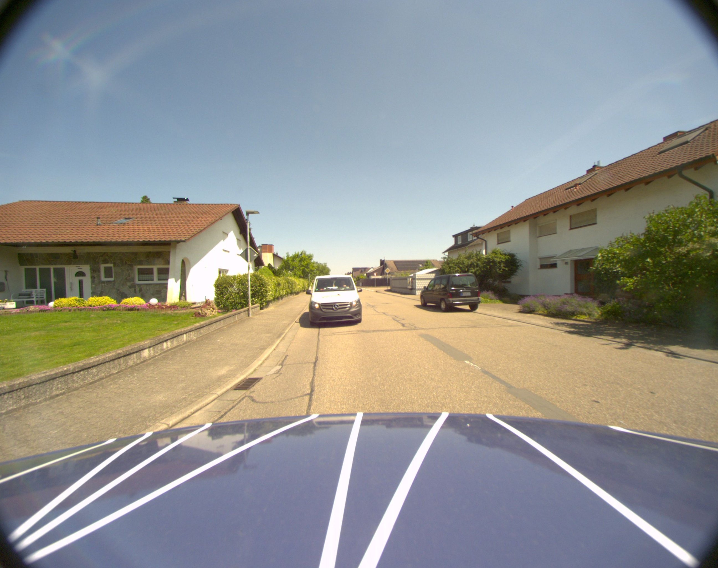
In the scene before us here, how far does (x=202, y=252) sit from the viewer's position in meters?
15.4

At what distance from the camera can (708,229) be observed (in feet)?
17.6

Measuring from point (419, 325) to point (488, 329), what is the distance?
2.31 metres

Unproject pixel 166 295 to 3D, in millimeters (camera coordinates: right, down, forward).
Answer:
(-10752, 461, 13961)

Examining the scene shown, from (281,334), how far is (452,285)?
25.8ft

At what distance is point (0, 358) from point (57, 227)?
12.0m

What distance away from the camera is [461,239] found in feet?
120

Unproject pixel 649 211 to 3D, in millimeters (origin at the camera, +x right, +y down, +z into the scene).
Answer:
(12644, -3293, 11020)

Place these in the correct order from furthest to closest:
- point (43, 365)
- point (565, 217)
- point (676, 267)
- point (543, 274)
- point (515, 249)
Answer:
point (515, 249), point (543, 274), point (565, 217), point (676, 267), point (43, 365)

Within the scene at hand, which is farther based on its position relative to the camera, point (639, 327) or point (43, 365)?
point (639, 327)

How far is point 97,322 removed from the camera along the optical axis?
371 inches

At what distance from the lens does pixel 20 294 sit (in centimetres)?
1304

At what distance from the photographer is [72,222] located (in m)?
14.2

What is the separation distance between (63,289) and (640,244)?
955 inches

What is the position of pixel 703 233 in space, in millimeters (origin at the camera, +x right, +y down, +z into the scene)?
(7335, -1132, 5394)

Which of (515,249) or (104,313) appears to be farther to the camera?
(515,249)

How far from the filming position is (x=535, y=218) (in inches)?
609

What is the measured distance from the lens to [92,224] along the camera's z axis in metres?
14.2

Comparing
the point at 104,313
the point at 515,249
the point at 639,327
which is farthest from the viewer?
the point at 515,249

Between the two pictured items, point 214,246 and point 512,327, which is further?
point 214,246

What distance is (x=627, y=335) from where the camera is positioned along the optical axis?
707 centimetres

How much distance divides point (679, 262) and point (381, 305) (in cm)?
1258

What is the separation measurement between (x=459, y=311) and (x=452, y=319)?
269cm
